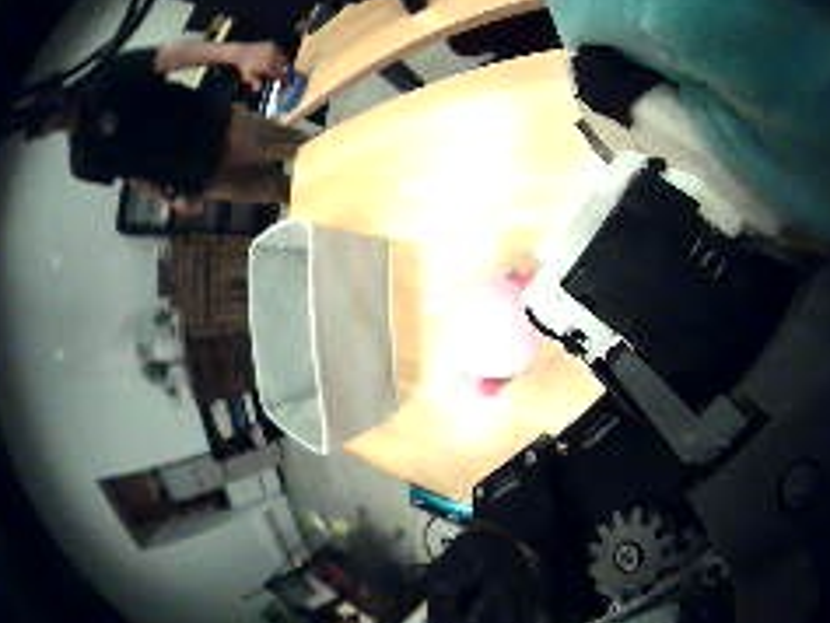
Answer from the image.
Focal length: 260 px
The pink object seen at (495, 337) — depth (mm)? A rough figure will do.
269
